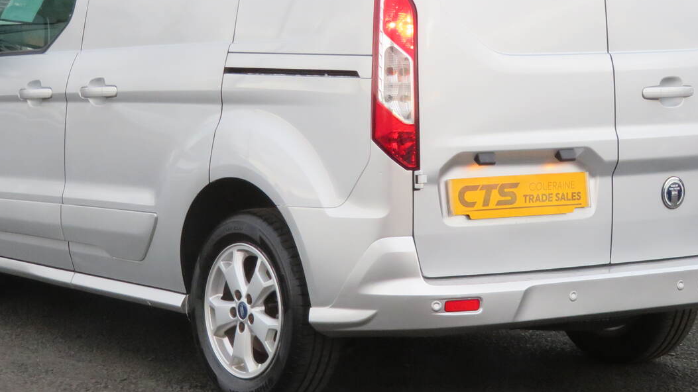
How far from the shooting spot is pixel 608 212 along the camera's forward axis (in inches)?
190

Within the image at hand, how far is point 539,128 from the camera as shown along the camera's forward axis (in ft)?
15.4

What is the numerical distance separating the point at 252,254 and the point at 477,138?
3.10ft

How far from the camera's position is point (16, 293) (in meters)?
7.21

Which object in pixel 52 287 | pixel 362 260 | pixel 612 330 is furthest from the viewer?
pixel 52 287

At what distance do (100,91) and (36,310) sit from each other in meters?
1.64

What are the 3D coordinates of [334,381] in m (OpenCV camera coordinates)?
(-0.05, 0.69, 5.58)

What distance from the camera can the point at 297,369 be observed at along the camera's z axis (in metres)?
4.95

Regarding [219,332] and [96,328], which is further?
[96,328]

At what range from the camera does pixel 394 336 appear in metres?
4.98

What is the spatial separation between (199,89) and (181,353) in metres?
1.34

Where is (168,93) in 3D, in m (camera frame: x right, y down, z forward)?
(-0.64, -0.36, 5.27)

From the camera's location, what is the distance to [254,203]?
5.13 m

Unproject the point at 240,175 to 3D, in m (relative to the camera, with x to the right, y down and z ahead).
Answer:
(-0.36, -0.07, 4.95)

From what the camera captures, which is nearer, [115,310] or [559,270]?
[559,270]

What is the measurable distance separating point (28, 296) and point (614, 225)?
10.8ft

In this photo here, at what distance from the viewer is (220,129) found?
16.6 ft

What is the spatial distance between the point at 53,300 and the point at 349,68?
2.96m

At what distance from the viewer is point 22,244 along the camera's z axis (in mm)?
6115

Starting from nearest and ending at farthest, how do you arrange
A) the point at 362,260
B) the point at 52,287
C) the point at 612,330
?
the point at 362,260 → the point at 612,330 → the point at 52,287

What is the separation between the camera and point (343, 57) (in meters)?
4.62

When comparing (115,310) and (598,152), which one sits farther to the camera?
(115,310)

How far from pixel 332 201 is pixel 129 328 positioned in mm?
2083
